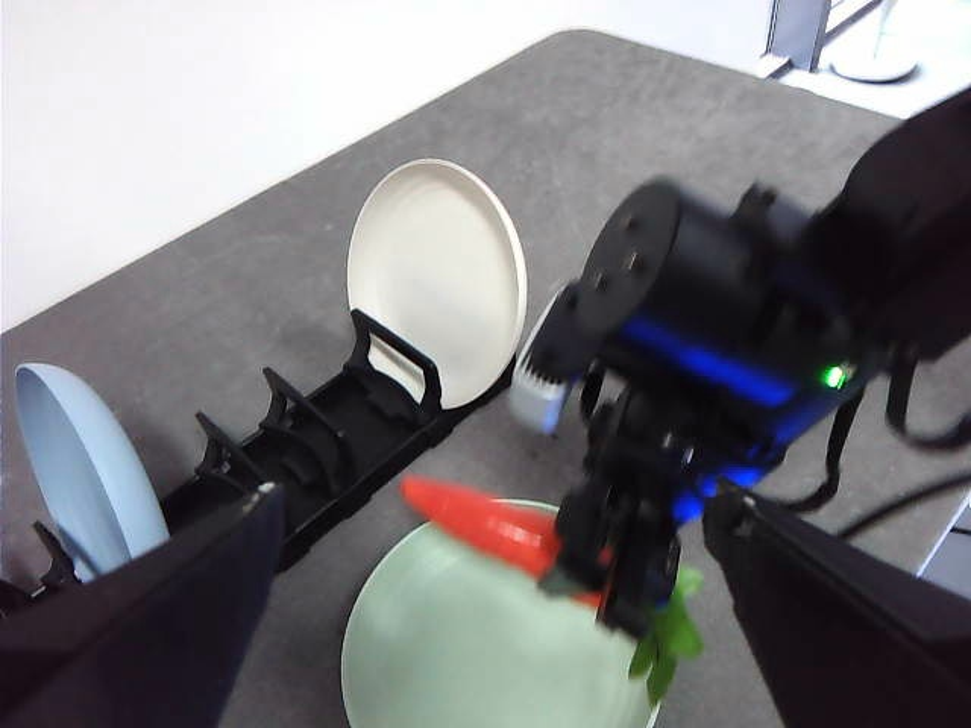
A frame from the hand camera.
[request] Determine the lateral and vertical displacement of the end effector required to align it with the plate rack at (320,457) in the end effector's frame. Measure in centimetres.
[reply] 13.7 cm left, 18.3 cm down
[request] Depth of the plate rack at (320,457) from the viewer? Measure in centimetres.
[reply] approx. 53.6 cm
